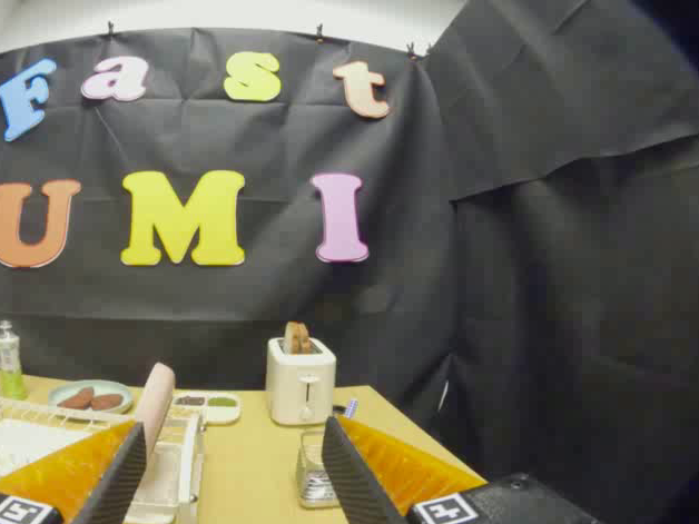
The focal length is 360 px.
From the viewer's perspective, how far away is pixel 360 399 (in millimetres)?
858

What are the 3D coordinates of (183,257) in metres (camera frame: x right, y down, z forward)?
(-0.454, -0.018, 0.915)

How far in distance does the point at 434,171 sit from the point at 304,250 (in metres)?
0.570

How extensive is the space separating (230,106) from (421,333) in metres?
1.023

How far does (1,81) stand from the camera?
0.643 m

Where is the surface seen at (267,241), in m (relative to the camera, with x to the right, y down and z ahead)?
(-0.231, -0.066, 1.007)

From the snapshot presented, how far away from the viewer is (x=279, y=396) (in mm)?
658

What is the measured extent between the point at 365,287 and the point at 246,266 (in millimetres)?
368

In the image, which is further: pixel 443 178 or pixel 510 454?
pixel 443 178

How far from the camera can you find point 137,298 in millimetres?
855

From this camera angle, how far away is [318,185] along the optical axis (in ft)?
3.520

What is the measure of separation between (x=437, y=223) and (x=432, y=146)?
1.043 feet

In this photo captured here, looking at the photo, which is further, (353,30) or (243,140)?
(353,30)

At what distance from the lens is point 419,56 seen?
1255mm

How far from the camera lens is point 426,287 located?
3.785 feet

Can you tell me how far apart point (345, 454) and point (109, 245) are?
0.988 m

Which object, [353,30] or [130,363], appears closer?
[130,363]

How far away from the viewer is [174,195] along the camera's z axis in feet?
3.009

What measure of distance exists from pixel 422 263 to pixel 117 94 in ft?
3.830

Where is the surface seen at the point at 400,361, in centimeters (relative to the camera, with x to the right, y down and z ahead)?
(17.8, 35.4, 111.3)

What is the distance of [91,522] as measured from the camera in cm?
4.9
